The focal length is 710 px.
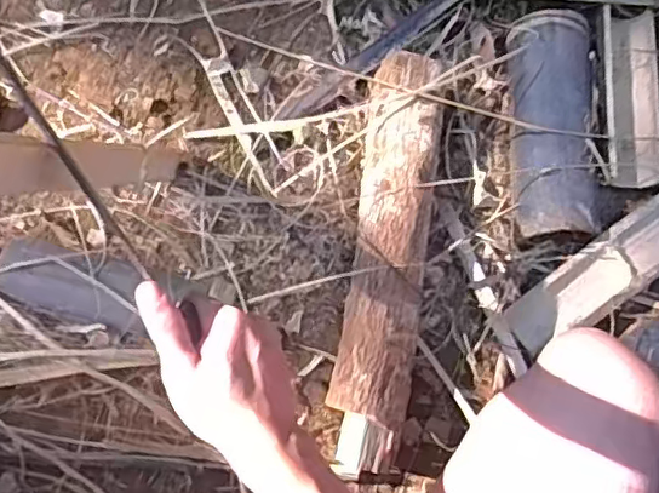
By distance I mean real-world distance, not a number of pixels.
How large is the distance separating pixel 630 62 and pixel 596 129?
100mm

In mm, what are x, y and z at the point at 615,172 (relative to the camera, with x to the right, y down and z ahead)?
(304, -78, 750)

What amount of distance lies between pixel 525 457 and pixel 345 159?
0.390 m

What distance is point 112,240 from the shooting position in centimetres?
75.9

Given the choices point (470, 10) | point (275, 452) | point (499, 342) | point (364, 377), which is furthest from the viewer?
point (470, 10)

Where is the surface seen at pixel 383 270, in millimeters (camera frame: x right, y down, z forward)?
(53, 24, 699)

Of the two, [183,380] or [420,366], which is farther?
[420,366]

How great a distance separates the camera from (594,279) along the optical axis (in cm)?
76.0

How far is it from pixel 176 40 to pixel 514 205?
425 mm

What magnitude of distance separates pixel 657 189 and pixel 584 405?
0.358 metres

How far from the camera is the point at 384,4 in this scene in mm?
836

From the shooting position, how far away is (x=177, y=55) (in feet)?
2.640

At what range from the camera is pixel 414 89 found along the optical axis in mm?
741

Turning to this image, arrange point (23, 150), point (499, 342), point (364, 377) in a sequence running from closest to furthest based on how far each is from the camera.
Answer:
point (23, 150)
point (364, 377)
point (499, 342)

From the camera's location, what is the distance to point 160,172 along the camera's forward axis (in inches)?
30.35

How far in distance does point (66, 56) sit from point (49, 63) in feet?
0.066

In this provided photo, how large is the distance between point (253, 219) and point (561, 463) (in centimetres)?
40.9

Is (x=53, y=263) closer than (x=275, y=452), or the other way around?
(x=275, y=452)

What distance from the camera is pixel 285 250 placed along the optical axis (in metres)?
0.761

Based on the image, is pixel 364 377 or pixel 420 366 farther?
pixel 420 366

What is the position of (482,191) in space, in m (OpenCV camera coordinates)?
(0.168, -0.060, 0.773)

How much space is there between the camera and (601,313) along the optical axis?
0.740 meters

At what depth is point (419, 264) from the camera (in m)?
0.729
